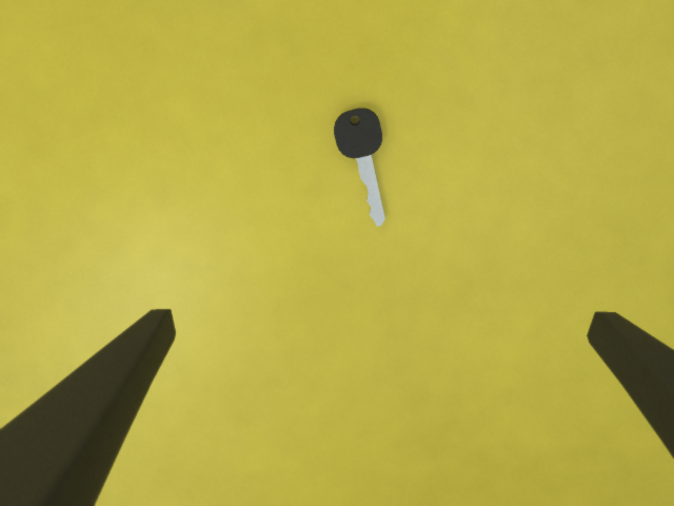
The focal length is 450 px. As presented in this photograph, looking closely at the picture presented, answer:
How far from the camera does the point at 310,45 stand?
6.74 inches

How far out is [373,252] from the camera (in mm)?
215

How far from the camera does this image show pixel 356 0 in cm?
16.3

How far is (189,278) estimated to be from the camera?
0.227 m

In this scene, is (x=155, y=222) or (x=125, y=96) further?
(x=155, y=222)

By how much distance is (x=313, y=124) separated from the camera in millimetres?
186

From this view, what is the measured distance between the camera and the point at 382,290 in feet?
0.742

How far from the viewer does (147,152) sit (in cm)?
19.4

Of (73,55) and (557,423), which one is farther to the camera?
(557,423)

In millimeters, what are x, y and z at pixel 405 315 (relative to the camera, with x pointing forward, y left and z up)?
(233, -36, -33)

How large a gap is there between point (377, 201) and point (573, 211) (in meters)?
0.089

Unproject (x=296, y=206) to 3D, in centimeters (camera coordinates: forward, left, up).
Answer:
(20.5, 1.9, 2.2)

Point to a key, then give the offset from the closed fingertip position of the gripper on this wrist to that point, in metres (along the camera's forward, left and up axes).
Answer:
(362, 150), offset (0.084, 0.000, 0.059)

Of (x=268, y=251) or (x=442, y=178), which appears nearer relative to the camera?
(x=442, y=178)

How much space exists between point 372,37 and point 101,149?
12.4 centimetres

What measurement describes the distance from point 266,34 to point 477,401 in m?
0.223

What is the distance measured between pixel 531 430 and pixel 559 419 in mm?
18

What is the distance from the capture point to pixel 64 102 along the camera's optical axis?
185 millimetres
